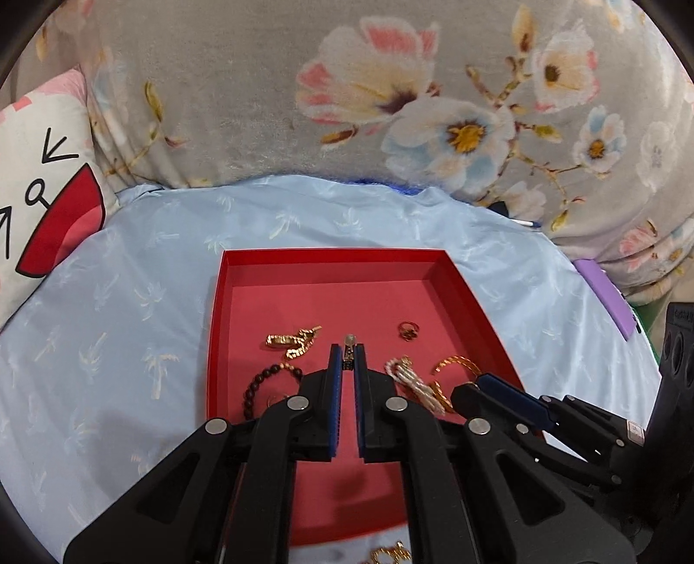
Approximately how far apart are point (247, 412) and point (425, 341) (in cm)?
18.2

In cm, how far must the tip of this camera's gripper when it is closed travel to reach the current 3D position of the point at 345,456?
10.6

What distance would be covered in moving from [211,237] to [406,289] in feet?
0.801

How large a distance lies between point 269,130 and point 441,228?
0.290 metres

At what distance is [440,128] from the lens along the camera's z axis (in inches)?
13.34

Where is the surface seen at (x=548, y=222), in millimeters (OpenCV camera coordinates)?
(464, -136, 478)

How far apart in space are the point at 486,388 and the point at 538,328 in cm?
24.8

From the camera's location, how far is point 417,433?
0.063 metres

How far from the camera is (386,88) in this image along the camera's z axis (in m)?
0.288

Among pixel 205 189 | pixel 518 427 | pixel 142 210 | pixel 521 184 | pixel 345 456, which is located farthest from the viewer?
pixel 521 184

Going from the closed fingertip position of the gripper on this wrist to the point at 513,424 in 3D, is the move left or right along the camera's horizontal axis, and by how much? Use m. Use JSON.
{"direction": "right", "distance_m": 0.082}

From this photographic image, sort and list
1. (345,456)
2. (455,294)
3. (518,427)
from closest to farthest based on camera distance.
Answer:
1. (518,427)
2. (345,456)
3. (455,294)

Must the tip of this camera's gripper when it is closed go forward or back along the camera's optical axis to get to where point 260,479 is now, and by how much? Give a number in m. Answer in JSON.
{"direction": "back", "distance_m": 0.083}

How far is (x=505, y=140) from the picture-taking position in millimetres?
341

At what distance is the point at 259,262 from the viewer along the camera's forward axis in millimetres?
253

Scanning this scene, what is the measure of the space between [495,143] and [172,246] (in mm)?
500

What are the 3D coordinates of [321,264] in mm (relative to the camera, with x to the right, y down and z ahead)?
(-27, -17, 274)

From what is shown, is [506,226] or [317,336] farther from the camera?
[506,226]

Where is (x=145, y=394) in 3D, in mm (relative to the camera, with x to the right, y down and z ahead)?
(-173, 96, 165)

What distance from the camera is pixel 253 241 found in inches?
12.10

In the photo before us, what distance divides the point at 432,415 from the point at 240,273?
233 mm

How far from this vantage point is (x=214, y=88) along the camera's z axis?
10.12 inches

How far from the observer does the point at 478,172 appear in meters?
0.407

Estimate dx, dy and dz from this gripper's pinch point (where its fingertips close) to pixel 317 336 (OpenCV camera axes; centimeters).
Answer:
(-2.7, 1.6, 11.2)

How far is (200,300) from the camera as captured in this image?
24.2 cm

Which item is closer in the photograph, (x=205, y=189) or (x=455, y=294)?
(x=455, y=294)

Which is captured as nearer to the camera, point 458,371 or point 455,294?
point 458,371
